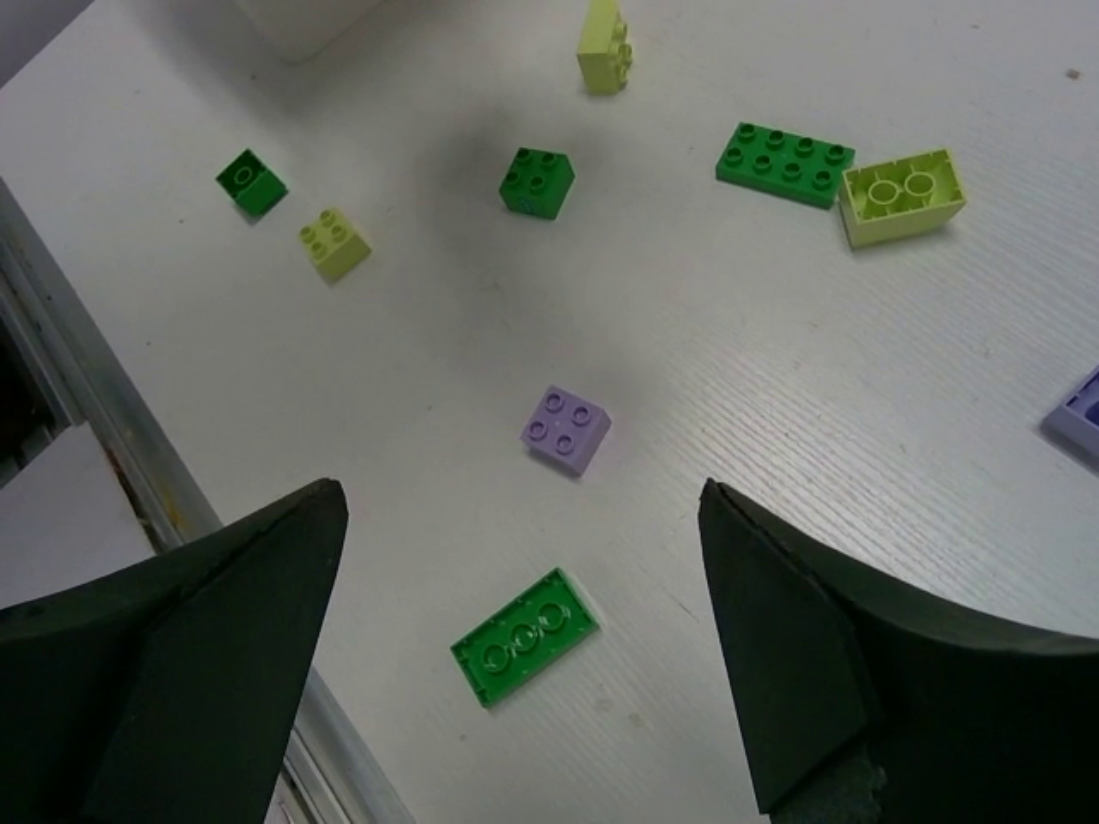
Plotting raw top-origin pixel (x, y) centers on a standard y-up chart, which point sits nearer the chart's top, the dark green lego at (540,179) or the long green lego at (546,618)?
a. the long green lego
b. the dark green lego
a.

Turned a quarter turn clockwise, would the dark green lego at (540,179) sit above the yellow-green lego at (898,198) in the picture?
a. yes
b. no
a.

To make space for a caption beside the yellow-green lego at (898,198), away from the dark green lego at (540,179), should the image be padded on the left or right edge?
a. left
b. right
b.

